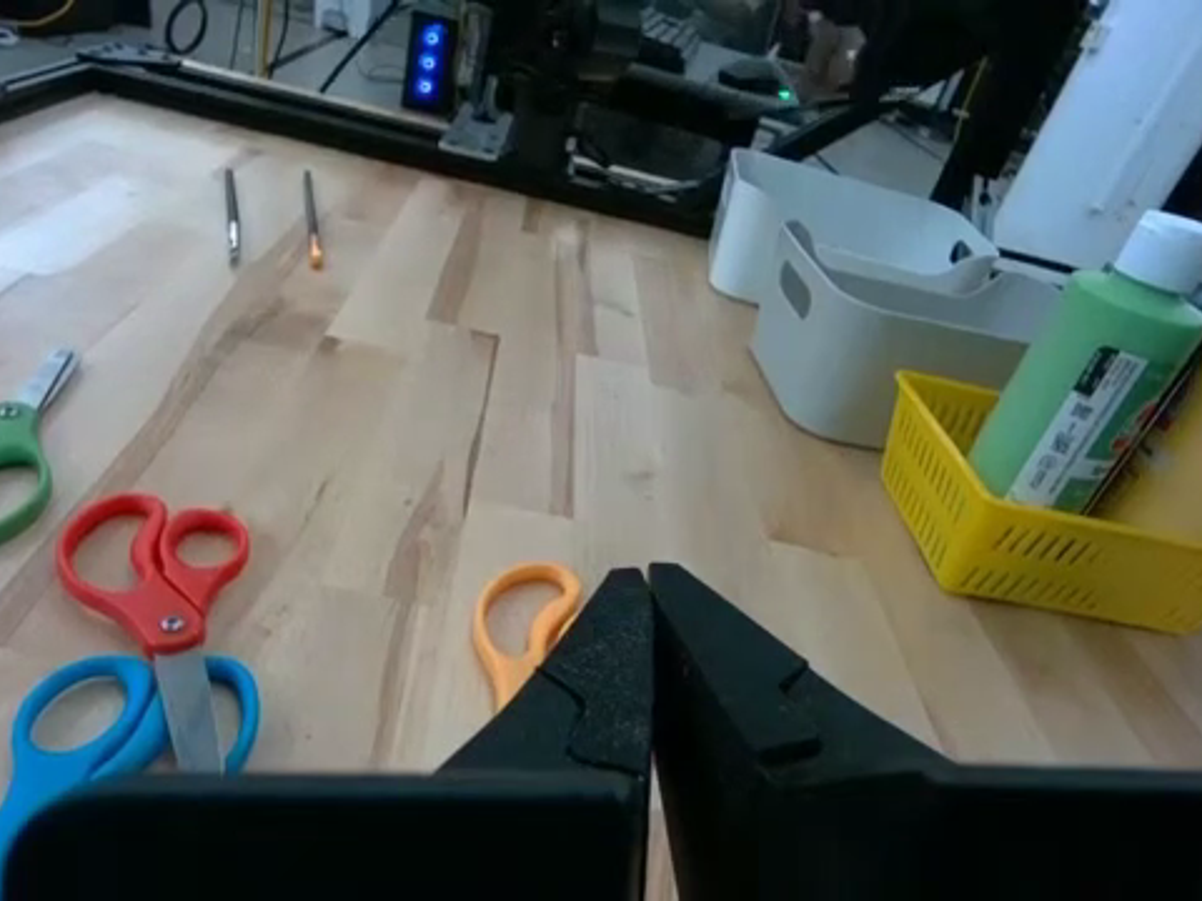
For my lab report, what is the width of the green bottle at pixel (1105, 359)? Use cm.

4.7 centimeters

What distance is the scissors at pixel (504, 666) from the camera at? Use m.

0.252 meters

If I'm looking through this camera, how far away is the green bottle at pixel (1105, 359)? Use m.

0.293 meters

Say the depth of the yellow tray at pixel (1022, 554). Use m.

0.330 meters

